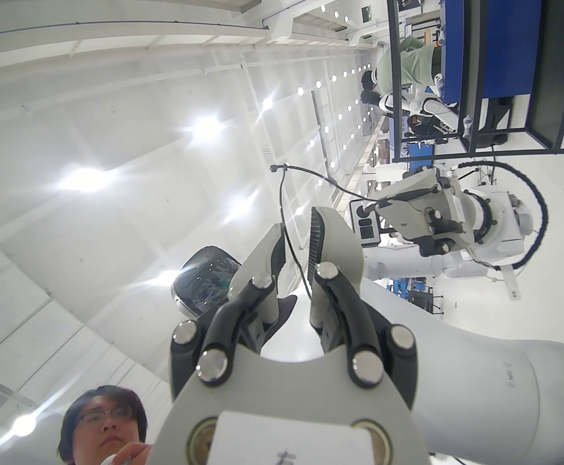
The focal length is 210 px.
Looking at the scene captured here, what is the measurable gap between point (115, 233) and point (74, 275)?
766mm

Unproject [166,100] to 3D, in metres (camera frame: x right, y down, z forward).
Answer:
(-2.055, -2.025, 3.404)

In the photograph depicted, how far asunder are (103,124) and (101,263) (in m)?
2.007

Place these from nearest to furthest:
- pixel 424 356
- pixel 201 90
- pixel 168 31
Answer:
1. pixel 424 356
2. pixel 168 31
3. pixel 201 90

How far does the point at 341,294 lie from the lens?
7.9cm

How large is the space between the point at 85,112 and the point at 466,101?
4240mm

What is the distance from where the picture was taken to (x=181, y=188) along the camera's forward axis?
140.32 inches

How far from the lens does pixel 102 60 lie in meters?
2.779

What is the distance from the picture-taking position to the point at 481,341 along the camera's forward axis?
1.190ft

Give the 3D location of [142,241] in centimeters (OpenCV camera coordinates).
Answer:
(-228.7, 33.9, 319.6)

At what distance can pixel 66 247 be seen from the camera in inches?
101.76

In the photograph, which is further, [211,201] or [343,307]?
[211,201]

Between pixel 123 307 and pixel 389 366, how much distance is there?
161.65 inches

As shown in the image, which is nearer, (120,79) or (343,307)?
(343,307)

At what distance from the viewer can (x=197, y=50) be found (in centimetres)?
371.9

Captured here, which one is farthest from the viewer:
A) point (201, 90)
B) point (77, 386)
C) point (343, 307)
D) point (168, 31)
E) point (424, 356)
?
point (201, 90)

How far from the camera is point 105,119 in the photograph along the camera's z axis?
2849 mm

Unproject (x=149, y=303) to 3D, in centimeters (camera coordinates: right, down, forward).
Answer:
(-223.9, 135.5, 324.7)

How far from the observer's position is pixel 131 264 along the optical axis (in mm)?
3101

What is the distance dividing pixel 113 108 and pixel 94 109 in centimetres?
24.0

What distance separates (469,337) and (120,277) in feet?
12.935

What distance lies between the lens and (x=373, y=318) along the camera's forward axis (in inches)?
2.99

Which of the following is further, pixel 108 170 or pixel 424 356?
pixel 108 170
